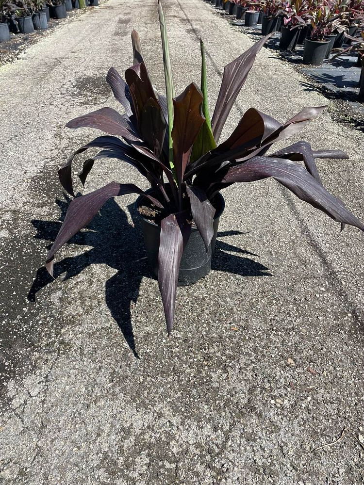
> The potted plant at x=317, y=37 or the black nursery pot at x=192, y=248: which one is farther away from the camera?
potted plant
> If you measured the pot rim at x=194, y=225 with a tape, what would you get along its longest side (m)? Just the number.
0.30
> Ignore everything else; how wide is the black nursery pot at x=192, y=248 (m)? Just the number.
0.25
> How long is the green leaf at x=206, y=128 in reality (m)? Just the number.
0.35
